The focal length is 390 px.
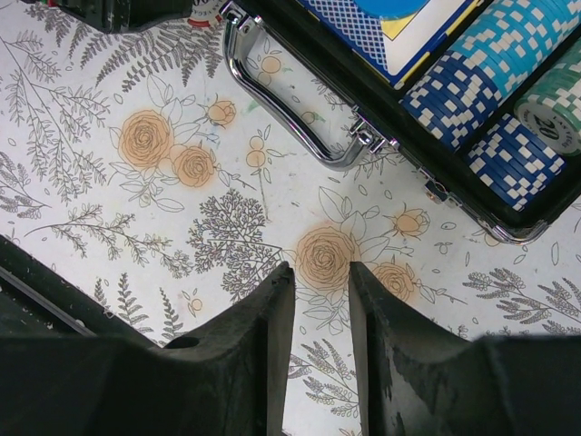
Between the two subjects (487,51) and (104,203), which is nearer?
(487,51)

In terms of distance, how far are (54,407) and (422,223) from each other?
0.718ft

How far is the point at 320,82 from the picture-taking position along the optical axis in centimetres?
24.6

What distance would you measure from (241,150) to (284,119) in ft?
0.114

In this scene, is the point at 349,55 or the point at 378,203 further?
the point at 378,203

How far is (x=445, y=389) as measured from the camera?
0.043 metres

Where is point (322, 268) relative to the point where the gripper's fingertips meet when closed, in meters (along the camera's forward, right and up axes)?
(0.093, 0.008, -0.011)

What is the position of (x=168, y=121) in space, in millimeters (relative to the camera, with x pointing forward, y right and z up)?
(271, -81, 65)

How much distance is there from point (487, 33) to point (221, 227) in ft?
0.606

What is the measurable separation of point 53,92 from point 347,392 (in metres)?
0.289

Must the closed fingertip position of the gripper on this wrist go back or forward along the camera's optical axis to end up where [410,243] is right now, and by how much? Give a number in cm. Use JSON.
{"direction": "forward", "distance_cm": 8.0}

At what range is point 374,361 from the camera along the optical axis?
0.253 feet

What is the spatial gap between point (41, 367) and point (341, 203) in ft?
0.702

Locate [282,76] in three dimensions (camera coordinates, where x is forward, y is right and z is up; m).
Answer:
(0.252, -0.004, 0.090)

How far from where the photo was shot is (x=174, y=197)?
0.268m

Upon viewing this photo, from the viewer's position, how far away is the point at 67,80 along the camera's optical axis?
0.958ft

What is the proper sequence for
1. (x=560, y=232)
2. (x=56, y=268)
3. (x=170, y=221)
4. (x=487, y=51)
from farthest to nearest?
(x=56, y=268) > (x=170, y=221) > (x=560, y=232) > (x=487, y=51)

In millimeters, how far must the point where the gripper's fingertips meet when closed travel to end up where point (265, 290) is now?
40

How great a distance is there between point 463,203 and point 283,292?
0.120m

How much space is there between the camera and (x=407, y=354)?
6.1 centimetres

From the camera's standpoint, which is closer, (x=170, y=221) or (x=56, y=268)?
(x=170, y=221)

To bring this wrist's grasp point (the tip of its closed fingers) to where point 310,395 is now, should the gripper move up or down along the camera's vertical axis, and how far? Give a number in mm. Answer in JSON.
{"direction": "down", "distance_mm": 90}

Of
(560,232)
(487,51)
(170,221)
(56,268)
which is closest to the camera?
(487,51)

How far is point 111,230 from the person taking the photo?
11.00 inches

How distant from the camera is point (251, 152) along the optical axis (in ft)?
0.839

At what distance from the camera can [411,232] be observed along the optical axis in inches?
9.02

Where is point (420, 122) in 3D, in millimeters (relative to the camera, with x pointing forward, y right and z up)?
(186, 63, 46)
